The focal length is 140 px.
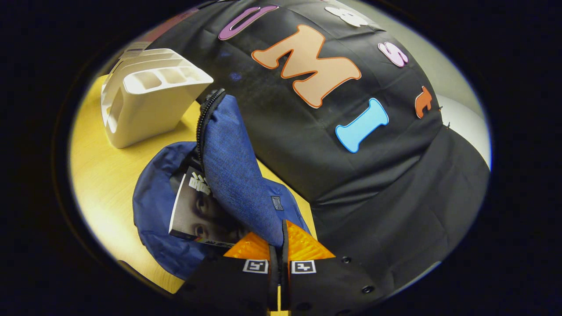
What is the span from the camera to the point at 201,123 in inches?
2.86

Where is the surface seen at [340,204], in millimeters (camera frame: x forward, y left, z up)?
(791, -369, -309)

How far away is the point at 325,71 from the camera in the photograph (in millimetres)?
415

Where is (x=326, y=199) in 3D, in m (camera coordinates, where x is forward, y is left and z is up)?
(0.768, -0.267, -0.250)

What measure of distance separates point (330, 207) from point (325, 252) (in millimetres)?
822

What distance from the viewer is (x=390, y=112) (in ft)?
1.669

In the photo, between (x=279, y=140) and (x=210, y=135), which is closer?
(x=210, y=135)

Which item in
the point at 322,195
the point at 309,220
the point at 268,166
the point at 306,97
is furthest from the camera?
the point at 322,195

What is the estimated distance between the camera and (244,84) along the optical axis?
471mm

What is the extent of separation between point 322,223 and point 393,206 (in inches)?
20.34

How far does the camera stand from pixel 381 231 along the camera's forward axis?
2.036 ft

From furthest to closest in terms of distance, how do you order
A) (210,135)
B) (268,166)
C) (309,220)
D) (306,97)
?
(268,166) > (309,220) > (306,97) > (210,135)

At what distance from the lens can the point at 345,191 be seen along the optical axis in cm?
74.2

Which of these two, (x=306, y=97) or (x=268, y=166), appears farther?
(x=268, y=166)

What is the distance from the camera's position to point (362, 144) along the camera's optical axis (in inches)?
23.42

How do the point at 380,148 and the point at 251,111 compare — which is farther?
the point at 380,148

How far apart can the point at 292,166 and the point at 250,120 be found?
0.966 feet

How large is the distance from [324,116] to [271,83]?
26.0 centimetres

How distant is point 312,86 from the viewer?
1.504 feet

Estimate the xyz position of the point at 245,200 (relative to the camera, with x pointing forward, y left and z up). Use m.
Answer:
(0.081, 0.022, -0.027)

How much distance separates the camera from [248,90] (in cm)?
48.3

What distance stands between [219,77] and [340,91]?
0.508 meters

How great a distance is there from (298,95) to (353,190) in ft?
2.143
